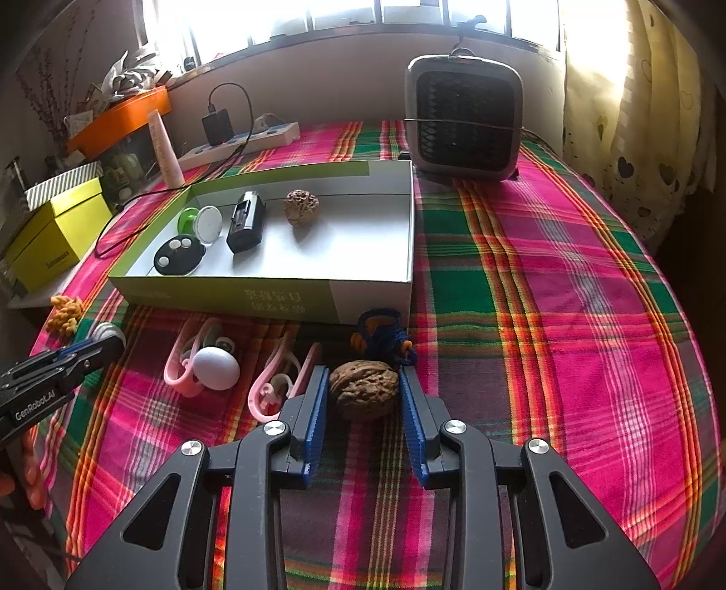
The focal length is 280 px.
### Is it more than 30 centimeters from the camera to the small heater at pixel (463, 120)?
No

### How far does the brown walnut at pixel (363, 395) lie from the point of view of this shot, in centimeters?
10.5 centimeters

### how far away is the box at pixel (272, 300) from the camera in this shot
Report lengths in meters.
0.146 meters

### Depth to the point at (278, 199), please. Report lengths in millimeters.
254 millimeters

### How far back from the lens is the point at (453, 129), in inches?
8.4 inches

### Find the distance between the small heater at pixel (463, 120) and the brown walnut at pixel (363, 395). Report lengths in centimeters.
24.6 centimeters

